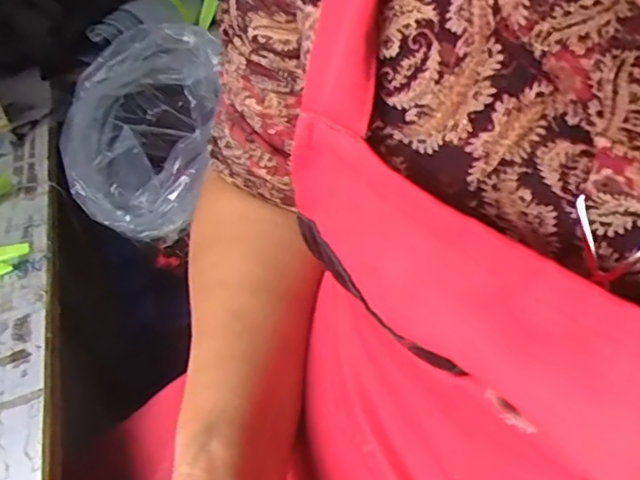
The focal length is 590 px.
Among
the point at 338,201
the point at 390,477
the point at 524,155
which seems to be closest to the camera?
the point at 524,155

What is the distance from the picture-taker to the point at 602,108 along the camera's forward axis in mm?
150

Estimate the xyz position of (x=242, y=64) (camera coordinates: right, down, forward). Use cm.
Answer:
(-3.5, -8.0, 27.0)

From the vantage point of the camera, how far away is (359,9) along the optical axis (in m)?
0.177

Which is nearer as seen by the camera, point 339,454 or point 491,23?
point 491,23

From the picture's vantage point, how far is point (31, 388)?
424 mm

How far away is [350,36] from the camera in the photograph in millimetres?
181

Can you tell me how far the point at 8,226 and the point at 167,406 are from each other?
1.039 ft

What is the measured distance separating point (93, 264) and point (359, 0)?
0.686 m

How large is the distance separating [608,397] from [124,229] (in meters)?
0.624

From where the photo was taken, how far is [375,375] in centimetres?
25.1

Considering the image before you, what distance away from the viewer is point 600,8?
0.500 feet

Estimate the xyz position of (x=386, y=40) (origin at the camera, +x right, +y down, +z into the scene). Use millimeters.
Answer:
(21, -63, 186)

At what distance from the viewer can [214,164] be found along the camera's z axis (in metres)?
0.364

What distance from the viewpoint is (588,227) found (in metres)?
0.160

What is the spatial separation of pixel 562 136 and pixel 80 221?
0.708 meters

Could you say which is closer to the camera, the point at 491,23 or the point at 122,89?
the point at 491,23

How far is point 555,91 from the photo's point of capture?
160mm

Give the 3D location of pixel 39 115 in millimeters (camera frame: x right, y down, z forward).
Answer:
(-459, -204, 970)

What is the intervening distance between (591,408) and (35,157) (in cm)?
83.2

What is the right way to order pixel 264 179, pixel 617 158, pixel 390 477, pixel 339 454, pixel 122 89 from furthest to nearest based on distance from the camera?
pixel 122 89, pixel 264 179, pixel 339 454, pixel 390 477, pixel 617 158

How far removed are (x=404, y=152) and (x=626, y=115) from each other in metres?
0.065
